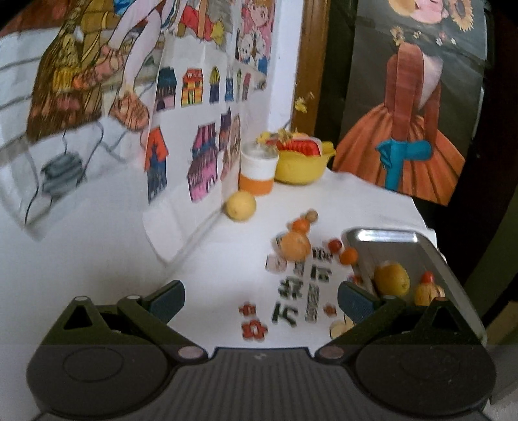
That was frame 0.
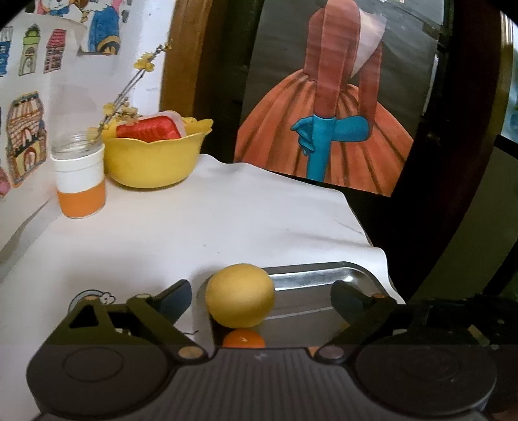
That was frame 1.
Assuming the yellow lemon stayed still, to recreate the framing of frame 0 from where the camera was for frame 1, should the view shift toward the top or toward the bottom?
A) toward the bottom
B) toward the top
A) toward the bottom
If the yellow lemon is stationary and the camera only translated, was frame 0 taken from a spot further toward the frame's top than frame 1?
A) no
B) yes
A) no
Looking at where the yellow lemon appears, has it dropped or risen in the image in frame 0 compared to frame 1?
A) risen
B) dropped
A) risen
